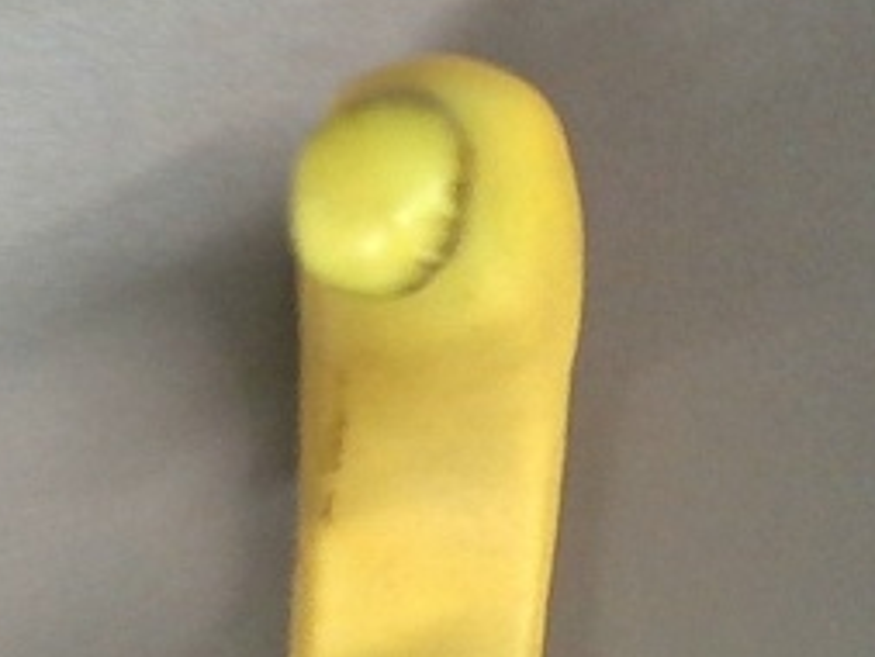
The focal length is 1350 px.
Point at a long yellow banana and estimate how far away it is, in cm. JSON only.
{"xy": [437, 198], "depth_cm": 11.7}
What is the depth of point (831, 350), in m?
0.223
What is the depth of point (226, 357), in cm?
22.2
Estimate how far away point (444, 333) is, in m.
0.161
